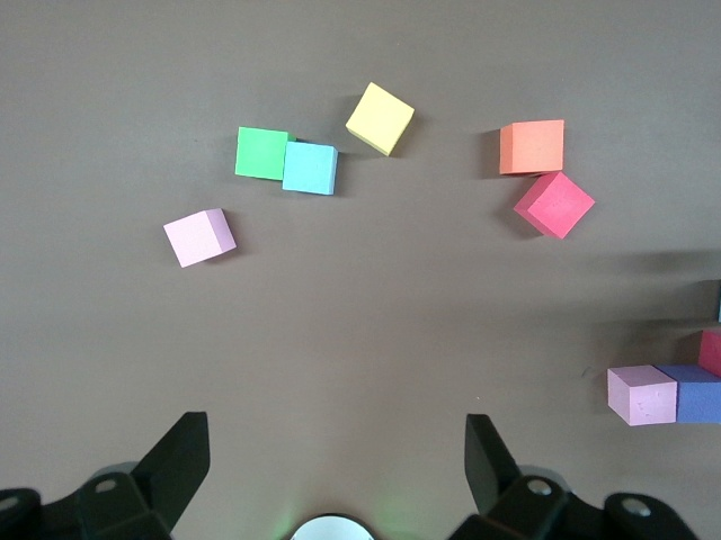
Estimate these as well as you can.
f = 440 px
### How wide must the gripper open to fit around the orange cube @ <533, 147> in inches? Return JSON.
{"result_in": 2.9}

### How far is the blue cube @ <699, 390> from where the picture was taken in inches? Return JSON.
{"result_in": 22.9}

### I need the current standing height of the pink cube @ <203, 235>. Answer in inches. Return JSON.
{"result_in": 2.4}

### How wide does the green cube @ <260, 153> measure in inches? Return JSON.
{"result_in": 2.3}

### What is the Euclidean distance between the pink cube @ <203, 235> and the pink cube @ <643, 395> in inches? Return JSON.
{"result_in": 24.7}

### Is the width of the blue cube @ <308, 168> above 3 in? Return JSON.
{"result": false}

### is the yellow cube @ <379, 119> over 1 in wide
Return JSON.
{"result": true}

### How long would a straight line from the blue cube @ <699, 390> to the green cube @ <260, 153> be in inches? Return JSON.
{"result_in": 25.9}

